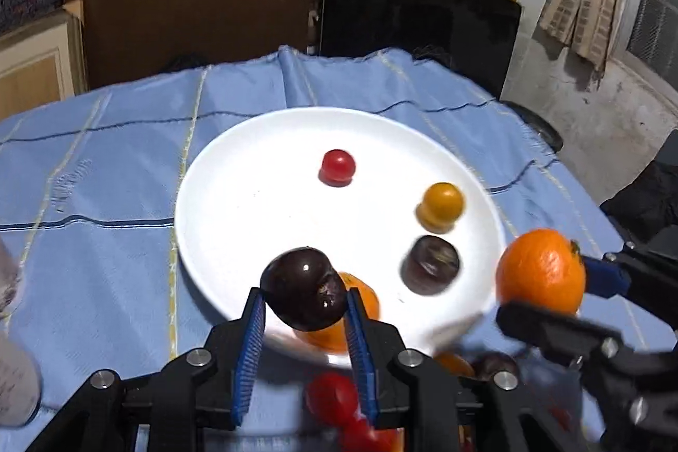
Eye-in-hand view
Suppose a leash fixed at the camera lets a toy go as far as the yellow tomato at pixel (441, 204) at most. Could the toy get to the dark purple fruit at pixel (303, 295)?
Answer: yes
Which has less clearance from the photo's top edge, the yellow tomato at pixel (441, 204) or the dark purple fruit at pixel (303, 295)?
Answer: the yellow tomato
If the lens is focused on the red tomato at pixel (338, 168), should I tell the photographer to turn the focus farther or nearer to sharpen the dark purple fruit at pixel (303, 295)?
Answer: nearer
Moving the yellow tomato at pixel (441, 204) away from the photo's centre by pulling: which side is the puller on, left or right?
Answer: right
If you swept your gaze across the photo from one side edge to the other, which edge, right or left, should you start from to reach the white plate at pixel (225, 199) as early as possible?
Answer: left
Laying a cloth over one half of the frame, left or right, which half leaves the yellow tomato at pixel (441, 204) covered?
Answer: right
